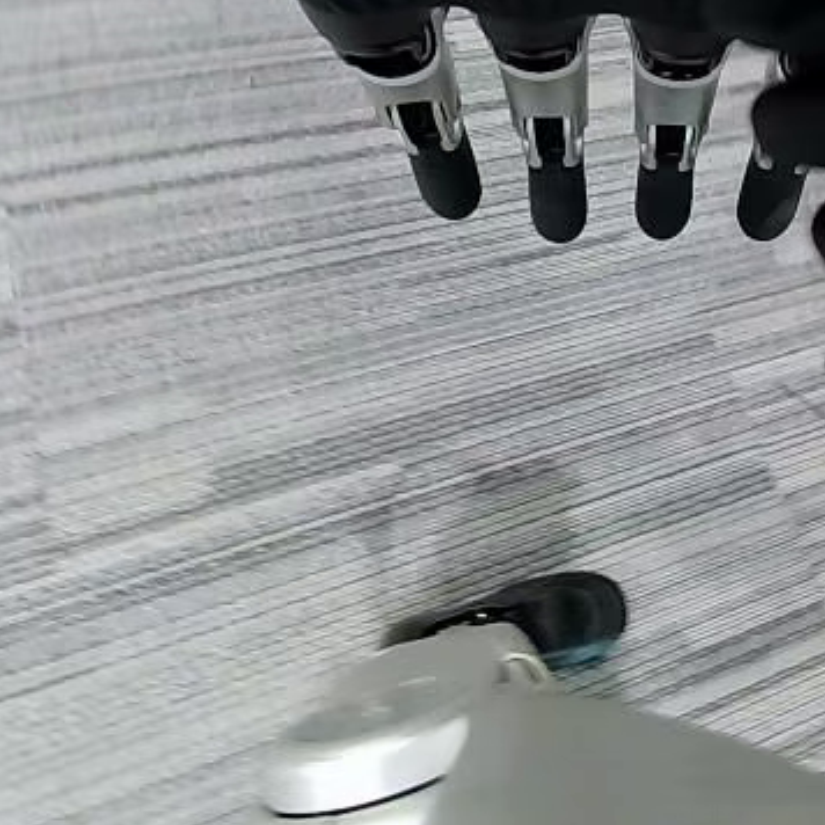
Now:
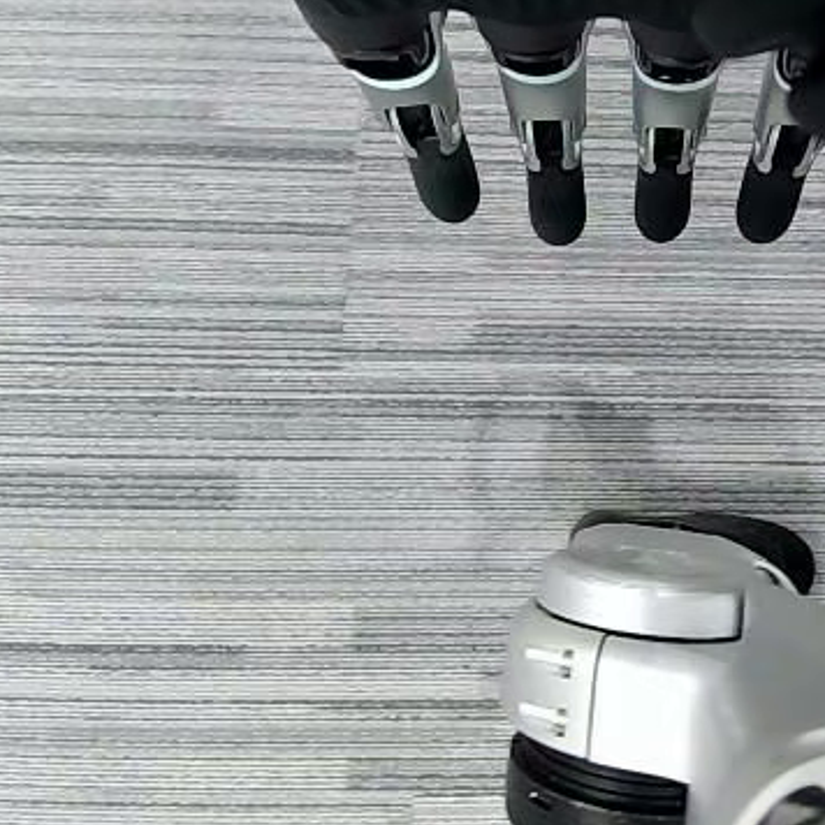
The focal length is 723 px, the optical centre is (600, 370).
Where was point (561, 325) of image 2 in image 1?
[310, 442]
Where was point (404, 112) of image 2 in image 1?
on the gripper
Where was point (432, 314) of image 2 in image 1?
[158, 473]
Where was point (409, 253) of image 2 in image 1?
[113, 416]
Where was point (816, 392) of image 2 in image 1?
[583, 429]
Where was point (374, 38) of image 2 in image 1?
on the gripper
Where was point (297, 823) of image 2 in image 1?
out of view
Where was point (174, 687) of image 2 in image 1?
out of view
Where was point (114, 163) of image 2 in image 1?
out of view
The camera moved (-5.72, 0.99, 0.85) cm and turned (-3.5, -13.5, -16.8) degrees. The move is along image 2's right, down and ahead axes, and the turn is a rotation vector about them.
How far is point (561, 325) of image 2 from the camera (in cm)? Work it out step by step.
Same point in image 1: (310, 442)
Lens distortion: small
Without the rotation = (310, 442) rotated by (3.5, 13.5, 16.8) degrees = (490, 338)
Parallax in x = 490 − 561 = -71 px
Pixels from centre = 490 − 600 = -110 px
Depth = (focal length × move right − pixels from centre × move ahead) / parallax = (723 × (-5.72) − (-110) × 0.85) / (-71) = (-4135.56 − (-93.5)) / (-71) = -4042.06 / (-71) = 56.9 cm
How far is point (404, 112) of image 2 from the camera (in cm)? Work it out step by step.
Same point in image 1: it moves with the camera, so can't triangulate
Depth by eye ≈ 14.0 cm
